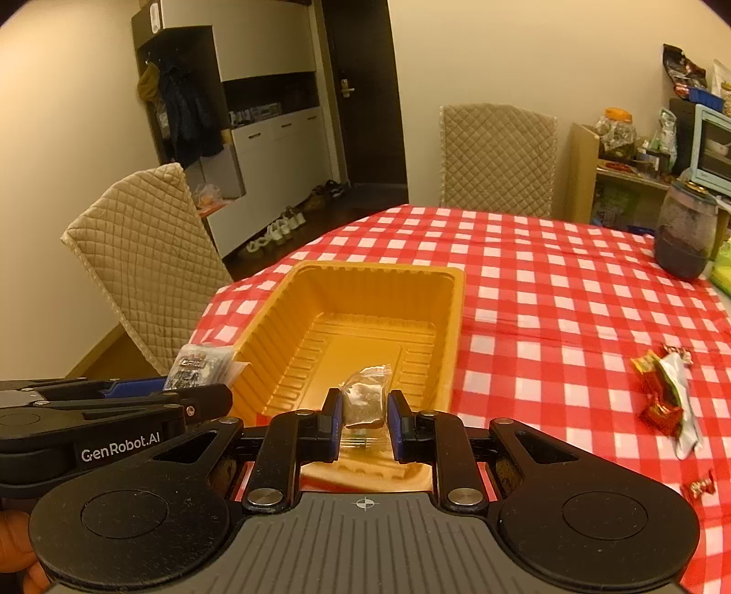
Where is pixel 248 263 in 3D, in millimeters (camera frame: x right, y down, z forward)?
(-811, -360, 2271)

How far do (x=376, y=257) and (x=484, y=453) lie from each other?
501 mm

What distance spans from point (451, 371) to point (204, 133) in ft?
7.482

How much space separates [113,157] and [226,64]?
38.04 inches

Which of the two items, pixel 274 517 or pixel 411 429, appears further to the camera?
pixel 411 429

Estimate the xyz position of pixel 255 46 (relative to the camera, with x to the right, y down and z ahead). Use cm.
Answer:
(-81.6, -200.2, 186.2)

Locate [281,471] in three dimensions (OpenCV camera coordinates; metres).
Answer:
(-0.017, 0.033, 0.065)

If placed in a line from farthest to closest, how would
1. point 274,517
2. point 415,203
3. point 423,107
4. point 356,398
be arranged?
point 415,203
point 423,107
point 356,398
point 274,517

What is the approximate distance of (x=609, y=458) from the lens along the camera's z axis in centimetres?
23.6

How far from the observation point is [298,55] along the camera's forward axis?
230.1cm

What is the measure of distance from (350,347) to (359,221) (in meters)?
0.375

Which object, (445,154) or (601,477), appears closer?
(601,477)

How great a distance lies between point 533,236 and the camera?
57.8cm

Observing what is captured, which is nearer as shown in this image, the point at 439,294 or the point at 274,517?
the point at 274,517

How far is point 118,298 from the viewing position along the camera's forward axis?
70.2cm

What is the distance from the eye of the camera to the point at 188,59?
5.234 ft

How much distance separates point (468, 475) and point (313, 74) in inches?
136.24

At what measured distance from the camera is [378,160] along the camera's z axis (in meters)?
3.099

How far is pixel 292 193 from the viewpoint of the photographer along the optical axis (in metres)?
2.716

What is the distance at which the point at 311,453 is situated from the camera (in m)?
0.089

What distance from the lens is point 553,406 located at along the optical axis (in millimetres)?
296

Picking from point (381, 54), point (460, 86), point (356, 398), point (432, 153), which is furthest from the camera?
point (381, 54)

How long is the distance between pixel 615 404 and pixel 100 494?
0.397m
